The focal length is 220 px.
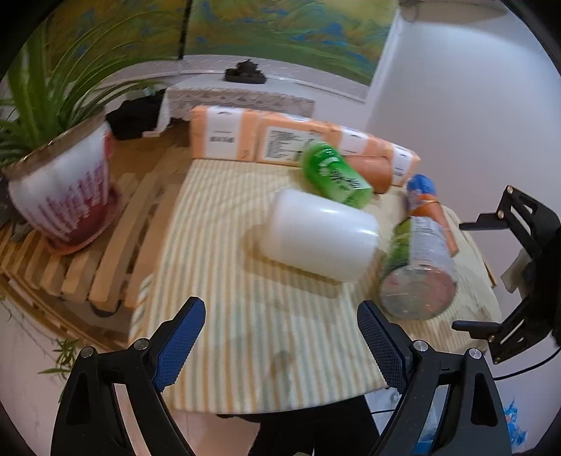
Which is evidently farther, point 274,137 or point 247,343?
point 274,137

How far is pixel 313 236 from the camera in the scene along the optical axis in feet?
0.578

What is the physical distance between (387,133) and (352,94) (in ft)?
1.463

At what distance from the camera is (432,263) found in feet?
0.502

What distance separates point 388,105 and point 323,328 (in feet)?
5.810

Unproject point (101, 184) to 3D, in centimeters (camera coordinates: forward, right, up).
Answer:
(17.9, -20.9, 6.3)

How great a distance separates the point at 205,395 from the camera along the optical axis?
12.4 cm

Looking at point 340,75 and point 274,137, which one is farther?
point 340,75

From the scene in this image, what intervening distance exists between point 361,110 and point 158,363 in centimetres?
199.2

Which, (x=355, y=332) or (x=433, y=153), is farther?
(x=433, y=153)

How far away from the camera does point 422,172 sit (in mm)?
1065

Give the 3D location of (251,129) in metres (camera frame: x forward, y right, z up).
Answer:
(0.308, -0.047, 0.171)

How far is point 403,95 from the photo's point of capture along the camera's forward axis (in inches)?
43.97

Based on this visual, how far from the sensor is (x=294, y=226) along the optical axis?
0.176 m

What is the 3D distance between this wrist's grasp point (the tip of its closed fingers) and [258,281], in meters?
0.077

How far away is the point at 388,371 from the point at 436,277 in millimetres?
123

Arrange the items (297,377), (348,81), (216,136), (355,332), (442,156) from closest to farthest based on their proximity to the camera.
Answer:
(297,377) → (355,332) → (216,136) → (442,156) → (348,81)

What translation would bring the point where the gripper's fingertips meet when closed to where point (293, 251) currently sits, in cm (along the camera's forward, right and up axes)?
(5.4, 1.1, 2.4)

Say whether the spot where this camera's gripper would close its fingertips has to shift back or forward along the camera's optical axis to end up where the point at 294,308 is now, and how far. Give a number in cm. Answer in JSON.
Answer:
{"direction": "forward", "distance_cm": 6.3}

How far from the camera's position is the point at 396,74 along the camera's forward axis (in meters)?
1.123

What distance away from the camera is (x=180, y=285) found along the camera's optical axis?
0.182 meters

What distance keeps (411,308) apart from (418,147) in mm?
1327

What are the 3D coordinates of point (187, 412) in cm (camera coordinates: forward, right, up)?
(11.2, -7.1, -13.2)

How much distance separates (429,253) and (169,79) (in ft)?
5.969

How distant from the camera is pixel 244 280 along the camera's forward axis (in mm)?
202

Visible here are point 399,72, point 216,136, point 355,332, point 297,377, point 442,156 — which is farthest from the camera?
point 399,72

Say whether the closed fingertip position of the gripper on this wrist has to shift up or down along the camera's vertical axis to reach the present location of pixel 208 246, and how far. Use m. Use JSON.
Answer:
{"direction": "up", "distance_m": 0.026}
